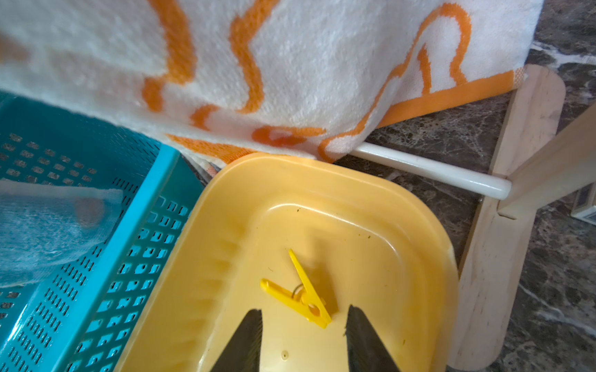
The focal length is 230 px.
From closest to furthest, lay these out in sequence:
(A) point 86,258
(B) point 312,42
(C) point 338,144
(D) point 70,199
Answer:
(B) point 312,42, (C) point 338,144, (D) point 70,199, (A) point 86,258

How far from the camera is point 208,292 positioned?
0.188 metres

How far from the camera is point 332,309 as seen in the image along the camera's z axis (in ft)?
0.569

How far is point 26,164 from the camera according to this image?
0.251 m

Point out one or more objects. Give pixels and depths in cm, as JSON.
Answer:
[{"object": "loose pin", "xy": [307, 297], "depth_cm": 17.1}, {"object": "yellow tray", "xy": [330, 170], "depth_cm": 14.8}]

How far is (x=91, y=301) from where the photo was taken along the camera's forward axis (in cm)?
11.5

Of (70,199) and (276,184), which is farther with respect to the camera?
(70,199)

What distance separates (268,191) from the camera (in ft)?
0.651

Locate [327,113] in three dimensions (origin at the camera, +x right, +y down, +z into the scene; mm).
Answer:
(14, -33, 114)

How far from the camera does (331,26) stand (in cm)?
7.9

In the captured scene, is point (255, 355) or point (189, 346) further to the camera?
point (189, 346)

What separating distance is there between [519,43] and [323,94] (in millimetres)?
157

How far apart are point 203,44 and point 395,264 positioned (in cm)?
17.1

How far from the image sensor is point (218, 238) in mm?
184

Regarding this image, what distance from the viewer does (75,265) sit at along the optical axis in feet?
0.882

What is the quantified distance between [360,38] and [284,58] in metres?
0.032

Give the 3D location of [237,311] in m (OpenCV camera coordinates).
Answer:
(-0.050, 0.097, 0.193)

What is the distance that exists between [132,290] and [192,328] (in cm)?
6.3
